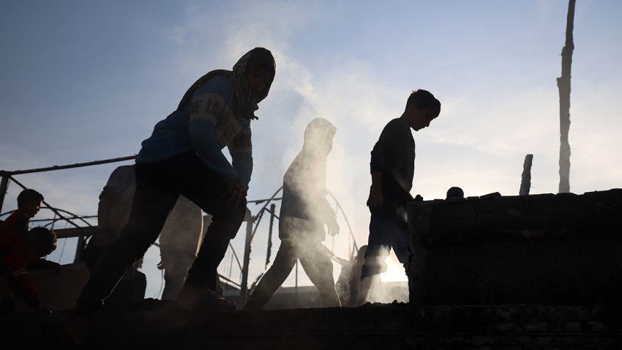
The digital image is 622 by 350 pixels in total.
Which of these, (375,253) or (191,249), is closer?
(375,253)

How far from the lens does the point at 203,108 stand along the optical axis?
3.26 metres

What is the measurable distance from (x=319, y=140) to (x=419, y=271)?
3.58 meters

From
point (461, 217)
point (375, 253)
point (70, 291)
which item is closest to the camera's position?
point (461, 217)

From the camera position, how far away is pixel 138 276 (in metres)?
6.12

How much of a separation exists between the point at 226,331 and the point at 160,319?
0.46m

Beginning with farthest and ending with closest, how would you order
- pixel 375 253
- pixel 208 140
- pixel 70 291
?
pixel 70 291 → pixel 375 253 → pixel 208 140

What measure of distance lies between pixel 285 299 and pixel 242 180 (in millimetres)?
12767

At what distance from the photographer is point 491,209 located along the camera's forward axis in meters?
2.46

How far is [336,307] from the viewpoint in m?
2.52

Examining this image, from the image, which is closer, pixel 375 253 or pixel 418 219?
pixel 418 219

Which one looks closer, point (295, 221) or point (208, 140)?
point (208, 140)

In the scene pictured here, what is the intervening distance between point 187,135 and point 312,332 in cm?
158

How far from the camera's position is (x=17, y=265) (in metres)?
5.04

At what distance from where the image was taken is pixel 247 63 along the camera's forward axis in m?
3.54

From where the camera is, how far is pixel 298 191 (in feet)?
18.6

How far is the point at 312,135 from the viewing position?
5.93 meters

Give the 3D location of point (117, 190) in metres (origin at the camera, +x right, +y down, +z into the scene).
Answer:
(-2.13, 0.17, 5.75)

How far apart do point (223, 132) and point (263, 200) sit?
11389 millimetres

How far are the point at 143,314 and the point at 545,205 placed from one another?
223cm

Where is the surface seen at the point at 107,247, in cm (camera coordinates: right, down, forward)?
(-224, 79, 574)

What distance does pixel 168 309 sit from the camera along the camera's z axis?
118 inches

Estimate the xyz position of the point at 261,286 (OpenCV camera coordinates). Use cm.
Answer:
(-48, 108, 504)
